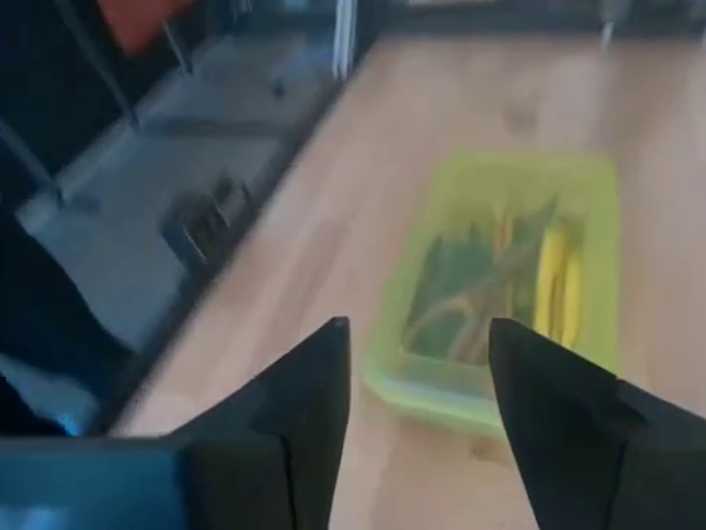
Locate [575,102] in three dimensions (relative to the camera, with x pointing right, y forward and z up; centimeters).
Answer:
(22.3, 46.2, 16.2)

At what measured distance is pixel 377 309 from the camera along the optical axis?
341mm

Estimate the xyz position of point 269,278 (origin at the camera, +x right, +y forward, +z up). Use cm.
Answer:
(-6.6, 38.7, -1.1)

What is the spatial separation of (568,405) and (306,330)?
0.284m

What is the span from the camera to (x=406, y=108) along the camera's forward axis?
0.513 m

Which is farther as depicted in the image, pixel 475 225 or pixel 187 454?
pixel 475 225

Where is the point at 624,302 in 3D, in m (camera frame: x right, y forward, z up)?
(0.181, 0.307, -0.025)

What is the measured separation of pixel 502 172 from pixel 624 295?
0.134 meters

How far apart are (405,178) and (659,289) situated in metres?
0.224

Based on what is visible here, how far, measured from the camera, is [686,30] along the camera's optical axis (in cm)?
50.9

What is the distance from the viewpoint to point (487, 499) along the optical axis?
25.0 cm

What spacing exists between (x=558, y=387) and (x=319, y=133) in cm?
47.5

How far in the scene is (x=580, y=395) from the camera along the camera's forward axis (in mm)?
68

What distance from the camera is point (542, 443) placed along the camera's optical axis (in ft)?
0.260

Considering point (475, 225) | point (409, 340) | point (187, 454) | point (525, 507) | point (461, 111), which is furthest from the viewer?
point (461, 111)

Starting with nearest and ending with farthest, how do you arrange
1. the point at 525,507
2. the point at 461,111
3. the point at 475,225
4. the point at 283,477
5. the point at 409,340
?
the point at 283,477 → the point at 525,507 → the point at 409,340 → the point at 475,225 → the point at 461,111

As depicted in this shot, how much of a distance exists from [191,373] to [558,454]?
30.9 centimetres

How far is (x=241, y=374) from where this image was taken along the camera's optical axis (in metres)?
0.333

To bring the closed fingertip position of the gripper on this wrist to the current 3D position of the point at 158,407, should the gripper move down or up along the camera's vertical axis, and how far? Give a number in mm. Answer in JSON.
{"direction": "down", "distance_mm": 78}

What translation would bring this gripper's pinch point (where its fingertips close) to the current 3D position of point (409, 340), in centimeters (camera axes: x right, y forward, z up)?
(2.0, 19.9, -3.1)

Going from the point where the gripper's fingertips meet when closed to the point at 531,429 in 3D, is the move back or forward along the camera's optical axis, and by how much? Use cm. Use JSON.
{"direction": "back", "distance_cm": 2.5}

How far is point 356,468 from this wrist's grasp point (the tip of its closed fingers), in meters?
0.194

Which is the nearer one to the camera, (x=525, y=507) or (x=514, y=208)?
(x=525, y=507)

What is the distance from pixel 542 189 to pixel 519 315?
0.121 meters

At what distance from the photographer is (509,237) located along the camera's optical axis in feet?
1.161

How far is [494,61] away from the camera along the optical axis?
54.4cm

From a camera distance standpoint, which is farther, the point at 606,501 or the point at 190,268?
the point at 190,268
